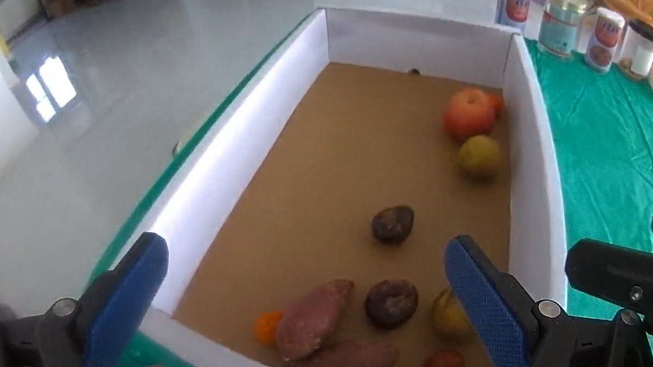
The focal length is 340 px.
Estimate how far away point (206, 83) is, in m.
1.648
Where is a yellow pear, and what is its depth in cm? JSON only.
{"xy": [480, 155], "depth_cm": 30.5}
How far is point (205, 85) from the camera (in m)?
1.630
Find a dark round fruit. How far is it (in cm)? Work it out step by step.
Location: (393, 224)
Edges: (370, 224), (413, 224)
Size in the image = 413 - 370 = 43 px
Actual size ≈ 3.9 cm
Distance from the camera = focal length × actual size / size in the image = 340 × 3.9 / 43 = 30.8 cm
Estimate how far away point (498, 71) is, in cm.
41.6
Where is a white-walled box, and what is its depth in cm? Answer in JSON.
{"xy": [534, 127], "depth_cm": 25.9}
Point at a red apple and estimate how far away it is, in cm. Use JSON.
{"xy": [468, 113], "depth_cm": 34.1}
